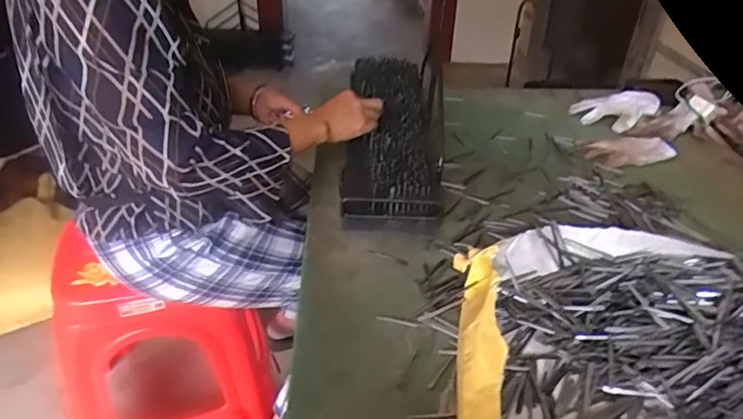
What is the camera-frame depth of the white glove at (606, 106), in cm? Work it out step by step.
Edge pixels: (569, 114), (656, 95)
True size across the line of sight ≈ 19.9 cm
Apparent size = √((656 - 569)² + (114 - 95)²) = 89 px
Focal length ≈ 530 px
Depth = focal length · true size / apparent size = 530 · 19.9 / 89 = 118.5 cm
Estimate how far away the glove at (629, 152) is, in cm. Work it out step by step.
Edge pixels: (583, 156), (674, 148)
True size across the line of sight ≈ 18.0 cm
Apparent size = √((674 - 583)² + (156 - 148)²) = 91 px
Depth = focal length · true size / apparent size = 530 · 18.0 / 91 = 104.8 cm
